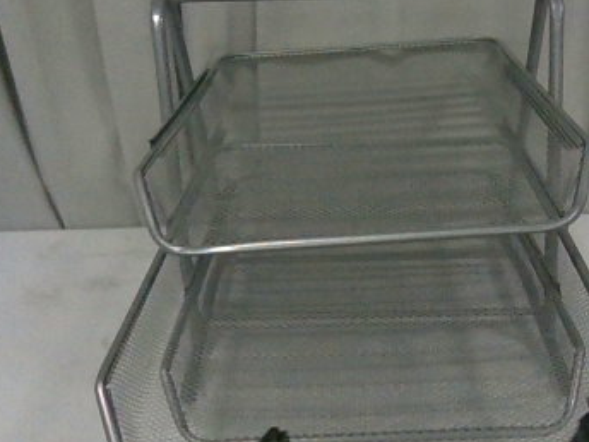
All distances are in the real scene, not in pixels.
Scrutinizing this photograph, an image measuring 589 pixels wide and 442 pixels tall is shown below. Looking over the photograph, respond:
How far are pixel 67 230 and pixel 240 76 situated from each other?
272 mm

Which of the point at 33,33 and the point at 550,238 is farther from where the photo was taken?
the point at 33,33

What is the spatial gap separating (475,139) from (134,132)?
13.43 inches

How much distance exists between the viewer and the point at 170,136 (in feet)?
1.520

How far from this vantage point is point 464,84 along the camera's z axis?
675mm

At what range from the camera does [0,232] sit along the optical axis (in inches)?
30.91

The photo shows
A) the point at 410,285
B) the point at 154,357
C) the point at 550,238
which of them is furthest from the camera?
the point at 410,285

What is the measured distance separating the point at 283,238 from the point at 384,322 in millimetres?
231

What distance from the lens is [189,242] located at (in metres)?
0.390

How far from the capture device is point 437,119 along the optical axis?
2.278 ft

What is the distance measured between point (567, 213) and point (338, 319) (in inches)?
10.28

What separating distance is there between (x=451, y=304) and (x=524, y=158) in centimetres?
16.1

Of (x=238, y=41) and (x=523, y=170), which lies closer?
(x=523, y=170)

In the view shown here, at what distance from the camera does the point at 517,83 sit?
1.740 feet

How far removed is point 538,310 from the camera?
0.537m

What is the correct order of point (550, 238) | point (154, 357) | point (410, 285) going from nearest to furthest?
point (154, 357) < point (550, 238) < point (410, 285)

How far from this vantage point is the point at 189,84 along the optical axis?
59.8 cm

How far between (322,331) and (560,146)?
0.249m

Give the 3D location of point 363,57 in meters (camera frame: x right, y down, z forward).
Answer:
(0.068, -0.156, 0.669)

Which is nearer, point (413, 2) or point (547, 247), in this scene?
point (547, 247)

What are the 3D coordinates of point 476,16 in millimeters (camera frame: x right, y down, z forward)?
(171, -190, 642)

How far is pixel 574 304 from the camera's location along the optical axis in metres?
0.390

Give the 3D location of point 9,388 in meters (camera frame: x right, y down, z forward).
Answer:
(-0.223, 0.131, 0.540)
